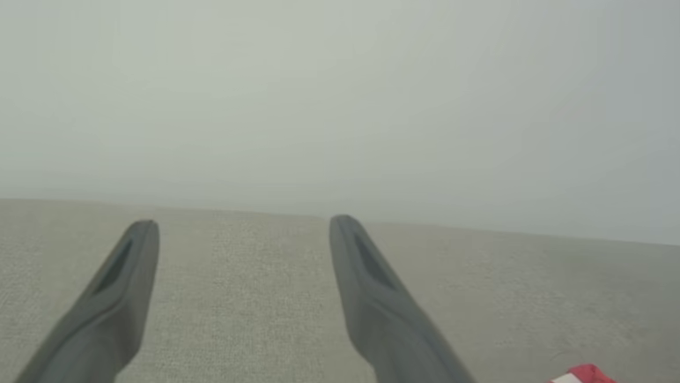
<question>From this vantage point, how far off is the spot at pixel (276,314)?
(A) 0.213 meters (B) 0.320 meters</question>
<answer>B</answer>
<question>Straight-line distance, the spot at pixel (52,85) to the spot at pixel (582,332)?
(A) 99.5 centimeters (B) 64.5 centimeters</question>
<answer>B</answer>
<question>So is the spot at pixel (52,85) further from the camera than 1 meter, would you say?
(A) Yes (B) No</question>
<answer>B</answer>
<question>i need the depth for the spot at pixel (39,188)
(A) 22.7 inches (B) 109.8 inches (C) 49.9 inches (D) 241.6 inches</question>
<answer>A</answer>
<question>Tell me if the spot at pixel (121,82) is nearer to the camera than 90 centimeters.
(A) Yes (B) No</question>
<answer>A</answer>
